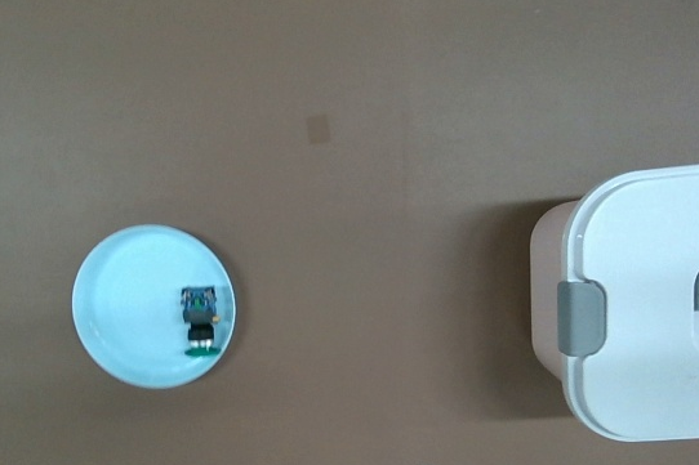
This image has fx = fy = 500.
Test: the light blue plate width greater than 30 centimeters?
A. No B. Yes
Answer: A. No
Q: distance between the light blue plate seen at (125, 303) and the green-capped switch seen at (201, 320)?
A. 3 centimeters B. 1 centimeter C. 5 centimeters D. 10 centimeters
Answer: D. 10 centimeters
